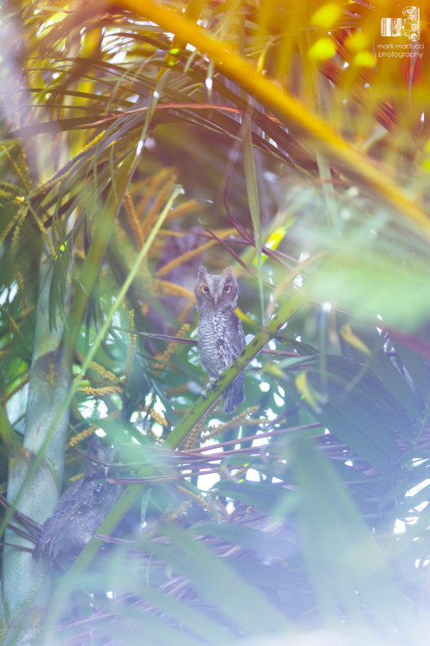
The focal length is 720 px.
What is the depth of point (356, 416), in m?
0.785
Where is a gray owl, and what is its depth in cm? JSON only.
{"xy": [220, 330], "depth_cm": 98.7}
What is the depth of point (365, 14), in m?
0.861
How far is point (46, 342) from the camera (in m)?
1.036
